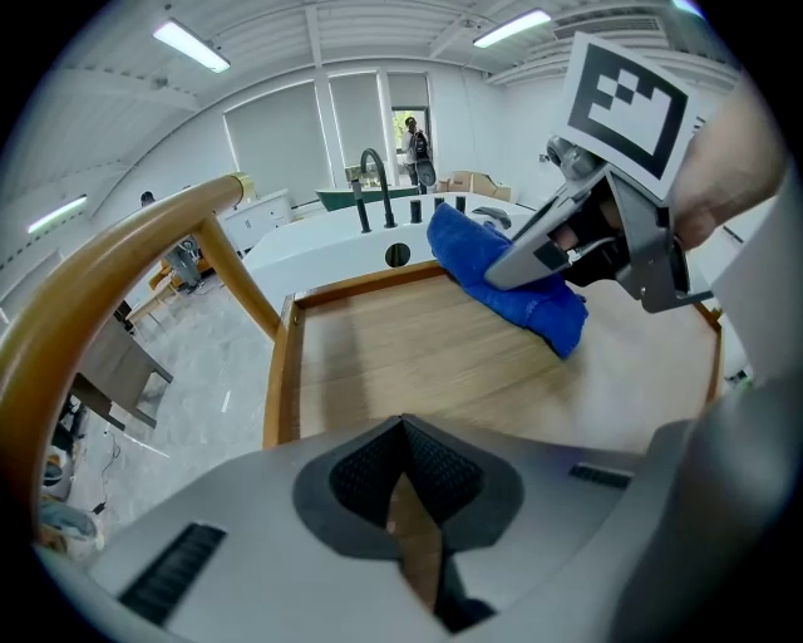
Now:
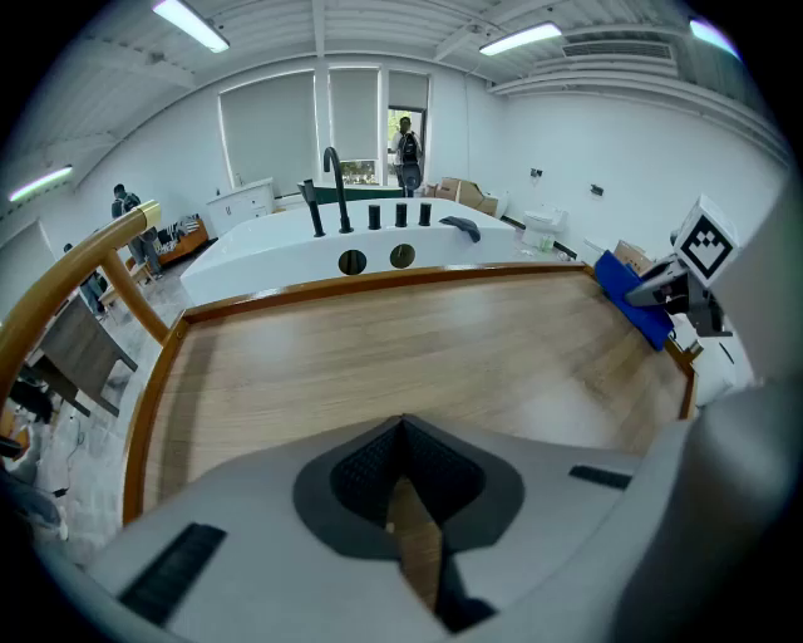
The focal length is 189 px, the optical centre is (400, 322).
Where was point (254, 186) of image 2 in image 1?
[270, 198]
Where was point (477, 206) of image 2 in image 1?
[493, 196]
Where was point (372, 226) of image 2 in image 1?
[414, 220]
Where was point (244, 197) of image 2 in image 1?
[261, 210]
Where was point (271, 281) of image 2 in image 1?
[321, 279]
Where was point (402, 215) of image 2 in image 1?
[440, 208]
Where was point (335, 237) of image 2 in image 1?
[381, 233]
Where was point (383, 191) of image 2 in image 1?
[398, 190]
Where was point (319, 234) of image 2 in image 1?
[366, 230]
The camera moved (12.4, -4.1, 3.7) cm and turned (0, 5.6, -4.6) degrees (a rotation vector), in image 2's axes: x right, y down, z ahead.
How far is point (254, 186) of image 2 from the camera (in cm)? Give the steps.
Match in image 1: (270, 198)
Lens distortion: too large to triangulate
Depth by eye ≈ 191.4 cm
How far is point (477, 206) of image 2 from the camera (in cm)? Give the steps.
Match in image 1: (493, 196)
Lens distortion: too large to triangulate
Depth by eye ≈ 239.5 cm
